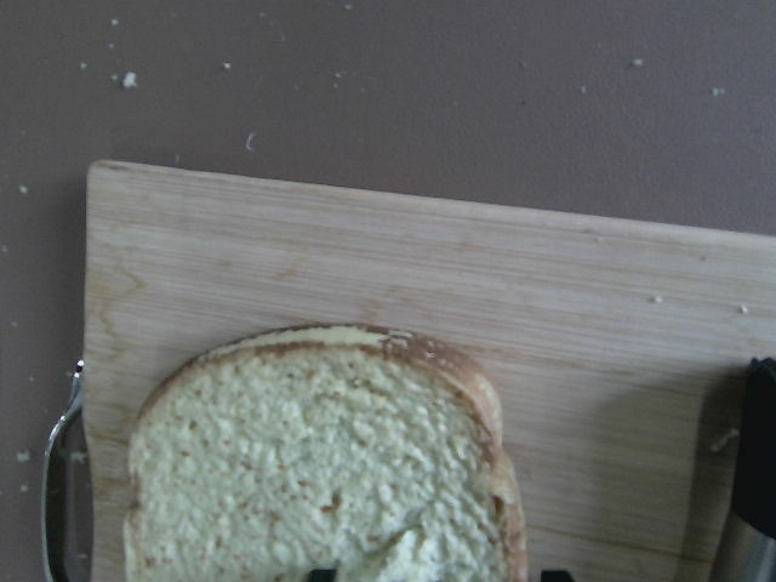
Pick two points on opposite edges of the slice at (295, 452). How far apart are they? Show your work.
True span ≈ 10.5 cm
Edge pixels: (129, 452), (507, 452)
Apparent span = 507 − 129 = 378 px
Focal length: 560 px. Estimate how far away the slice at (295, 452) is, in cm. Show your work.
Distance from the camera = focal length × true span / apparent span = 560 × 10.5 / 378 = 15.6 cm
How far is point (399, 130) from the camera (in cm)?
15.9
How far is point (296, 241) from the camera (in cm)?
15.2
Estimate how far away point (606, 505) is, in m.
0.15
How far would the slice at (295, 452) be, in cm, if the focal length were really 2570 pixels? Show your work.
Distance from the camera = focal length × true span / apparent span = 2570 × 10.5 / 378 = 71.4 cm
